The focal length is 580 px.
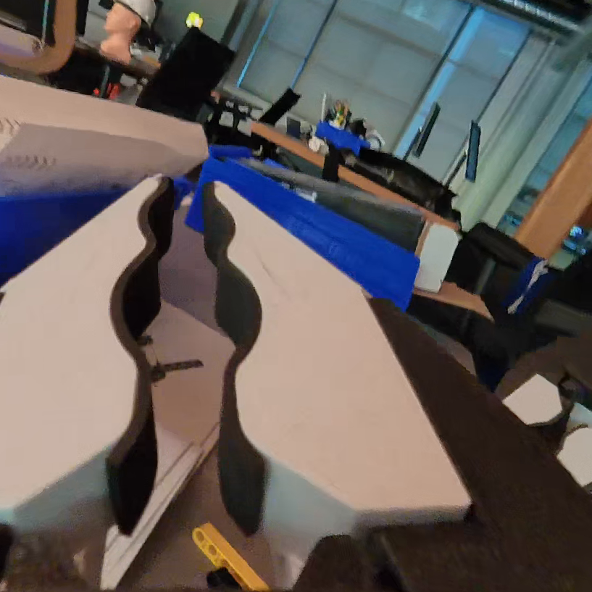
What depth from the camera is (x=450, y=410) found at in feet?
0.271

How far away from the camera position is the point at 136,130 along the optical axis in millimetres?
336

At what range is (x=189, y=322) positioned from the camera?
0.465 m

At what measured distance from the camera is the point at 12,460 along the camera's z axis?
6.6cm
